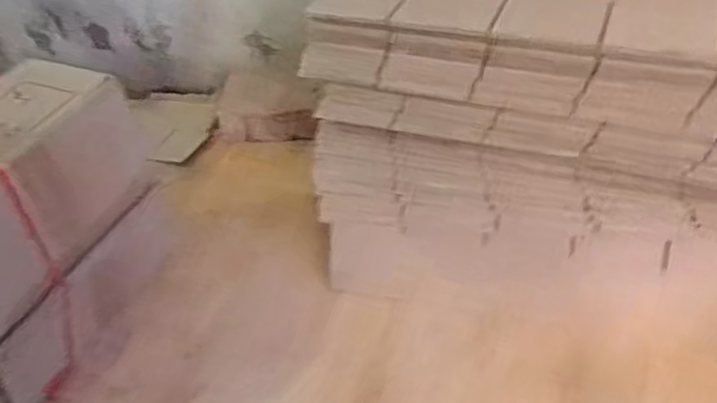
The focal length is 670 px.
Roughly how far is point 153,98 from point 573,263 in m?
0.73

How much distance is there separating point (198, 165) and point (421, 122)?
1.419 feet

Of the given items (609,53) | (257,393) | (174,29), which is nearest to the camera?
(609,53)

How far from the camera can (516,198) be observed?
2.214 feet

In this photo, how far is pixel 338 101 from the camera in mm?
717

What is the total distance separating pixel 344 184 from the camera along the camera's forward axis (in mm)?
749

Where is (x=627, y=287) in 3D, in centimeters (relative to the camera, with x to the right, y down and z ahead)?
(29.5, 9.3, 72.5)

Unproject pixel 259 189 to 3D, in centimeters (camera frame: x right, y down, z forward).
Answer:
(-14.2, -1.9, 98.9)

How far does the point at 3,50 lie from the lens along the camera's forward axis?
1243 mm

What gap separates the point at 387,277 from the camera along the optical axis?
781mm

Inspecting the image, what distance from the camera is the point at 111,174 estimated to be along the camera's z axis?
2.434 feet

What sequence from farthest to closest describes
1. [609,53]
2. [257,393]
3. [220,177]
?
[220,177] > [257,393] > [609,53]

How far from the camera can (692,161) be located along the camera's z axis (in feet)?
1.94

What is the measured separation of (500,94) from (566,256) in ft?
0.74

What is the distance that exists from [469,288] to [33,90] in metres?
0.51

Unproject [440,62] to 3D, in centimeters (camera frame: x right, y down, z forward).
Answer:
(8.0, -13.4, 64.4)

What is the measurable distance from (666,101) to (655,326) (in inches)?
10.41

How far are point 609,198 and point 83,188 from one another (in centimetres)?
53.5

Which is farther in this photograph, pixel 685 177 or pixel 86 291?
pixel 86 291

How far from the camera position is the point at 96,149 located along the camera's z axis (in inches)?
28.46

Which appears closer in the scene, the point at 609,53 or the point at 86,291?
the point at 609,53

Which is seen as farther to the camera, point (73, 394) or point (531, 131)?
point (73, 394)

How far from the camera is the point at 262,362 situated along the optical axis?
0.75m
